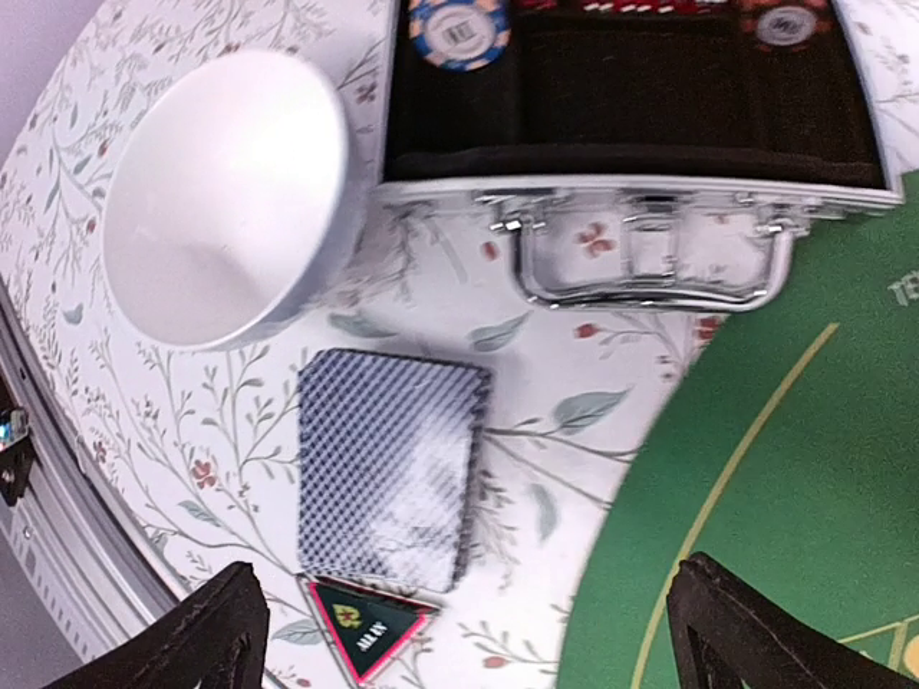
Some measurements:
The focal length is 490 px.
<question>Which side should I shove the white bowl near column 234, row 216 from, left or right, so it slides out of the frame across the closer side edge?</question>
<answer>right</answer>
<question>To move the white bowl near column 234, row 216 closer to the middle of the picture, which way would it have to go, left or right?</question>
<answer>right</answer>
